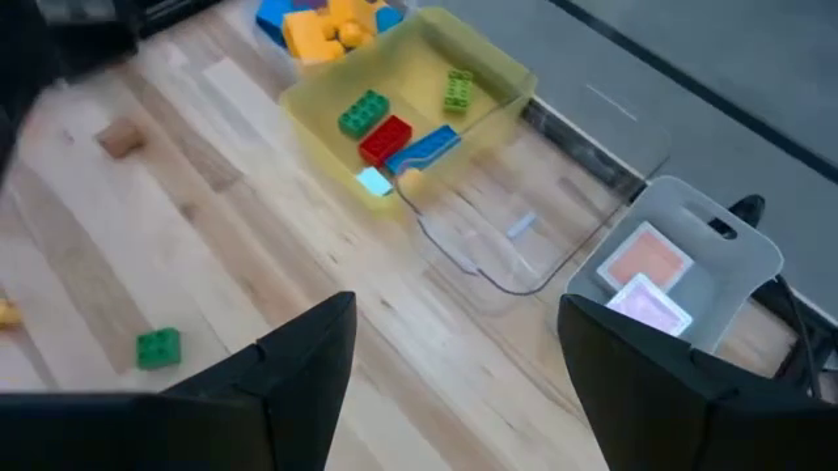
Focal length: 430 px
### Work out where to send the fingers, relative to themselves, to reach the green brick located at [159, 344]. Report lengths in inches.
Left 10.2 inches, down 7.2 inches and forward 9.6 inches

